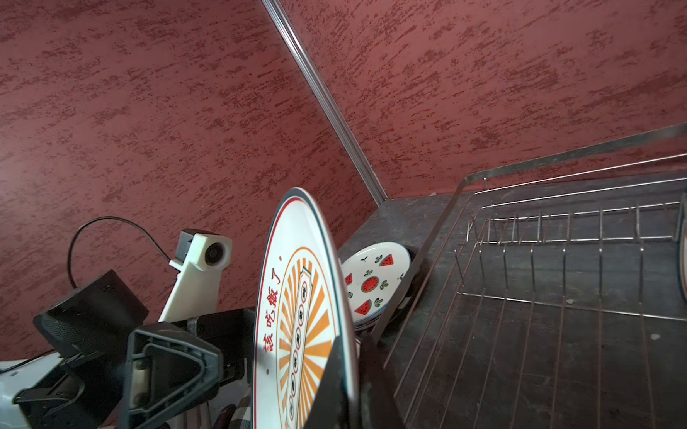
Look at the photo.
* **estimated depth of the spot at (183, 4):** 25.8 inches
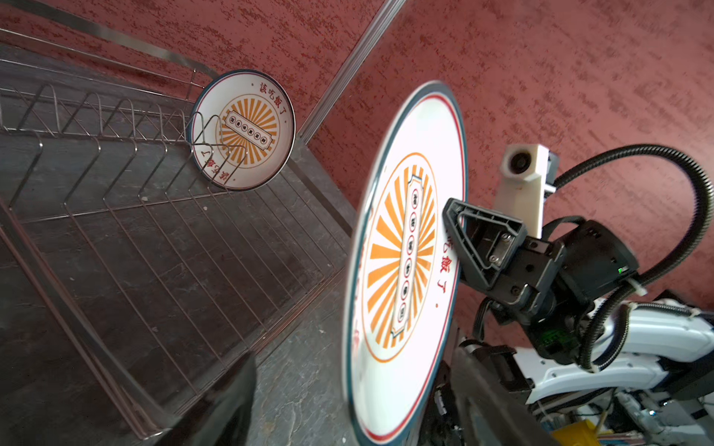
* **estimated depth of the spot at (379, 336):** 5.0 inches
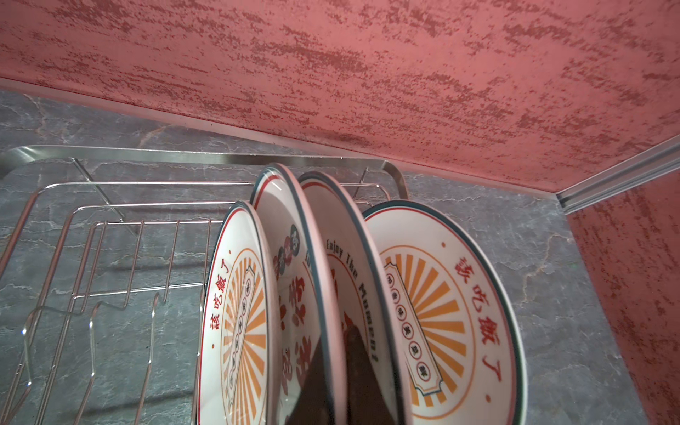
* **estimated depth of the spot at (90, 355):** 8.3 inches
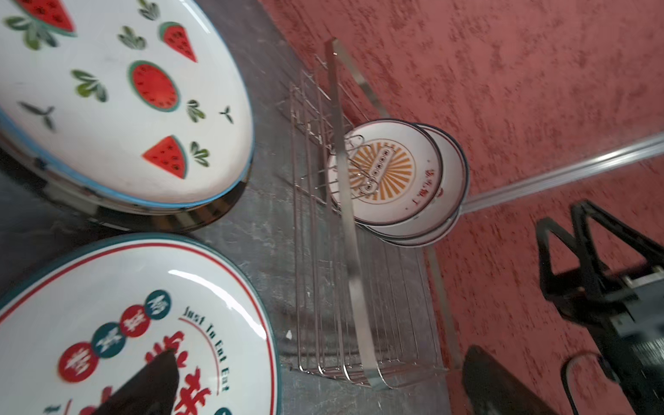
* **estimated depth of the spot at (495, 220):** 36.2 inches
